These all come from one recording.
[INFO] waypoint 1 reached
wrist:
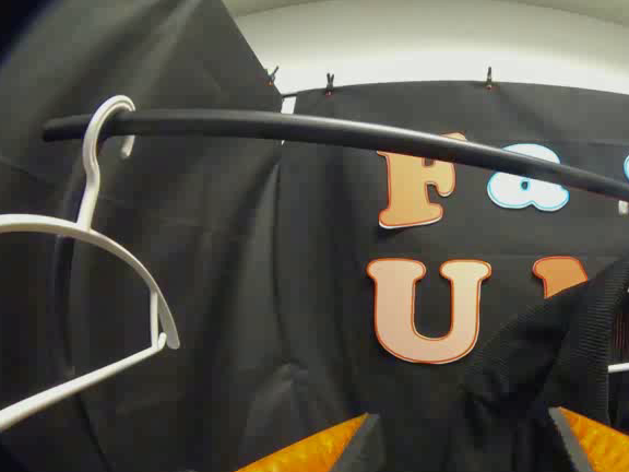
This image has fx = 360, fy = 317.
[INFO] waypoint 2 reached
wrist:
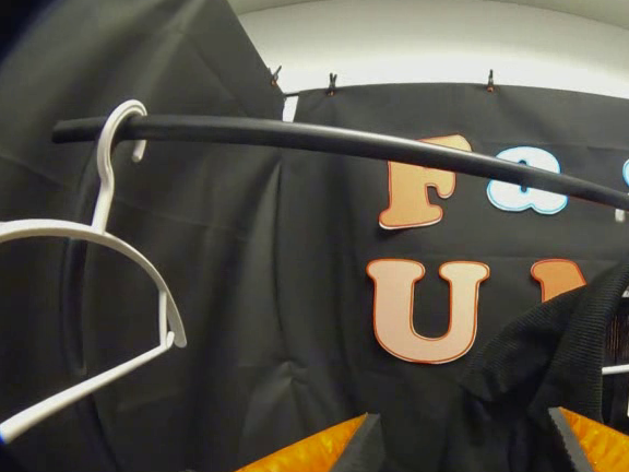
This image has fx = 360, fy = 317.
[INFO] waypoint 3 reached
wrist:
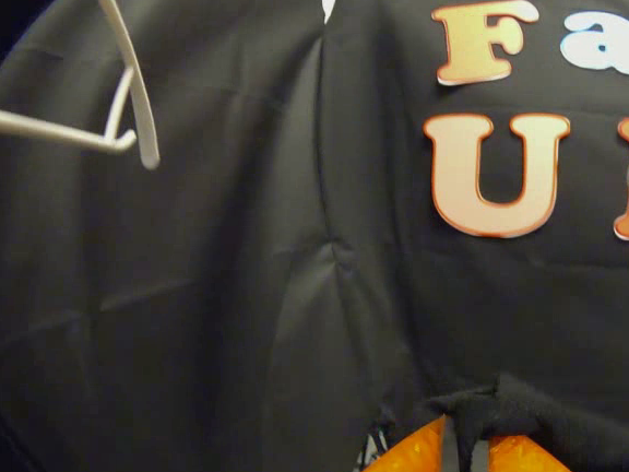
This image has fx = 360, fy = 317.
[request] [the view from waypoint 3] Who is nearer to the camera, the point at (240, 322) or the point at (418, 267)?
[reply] the point at (240, 322)
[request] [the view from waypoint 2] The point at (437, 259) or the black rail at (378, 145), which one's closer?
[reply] the black rail at (378, 145)
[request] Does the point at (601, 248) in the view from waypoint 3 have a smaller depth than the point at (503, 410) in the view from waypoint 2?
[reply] nope
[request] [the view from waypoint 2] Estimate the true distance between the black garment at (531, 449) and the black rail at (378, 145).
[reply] 329 millimetres
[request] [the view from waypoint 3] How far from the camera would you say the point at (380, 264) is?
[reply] 871 millimetres
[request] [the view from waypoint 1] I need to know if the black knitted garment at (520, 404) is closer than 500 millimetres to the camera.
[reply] yep
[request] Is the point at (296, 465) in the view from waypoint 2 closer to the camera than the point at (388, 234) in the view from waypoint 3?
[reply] yep
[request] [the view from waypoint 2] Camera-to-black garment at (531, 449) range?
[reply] 224 millimetres
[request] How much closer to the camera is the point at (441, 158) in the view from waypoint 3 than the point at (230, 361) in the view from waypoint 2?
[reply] 130 millimetres
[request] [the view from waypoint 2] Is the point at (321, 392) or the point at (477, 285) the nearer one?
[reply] the point at (477, 285)
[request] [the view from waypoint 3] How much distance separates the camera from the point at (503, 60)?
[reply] 651 millimetres
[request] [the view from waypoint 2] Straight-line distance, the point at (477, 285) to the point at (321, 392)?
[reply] 597 millimetres
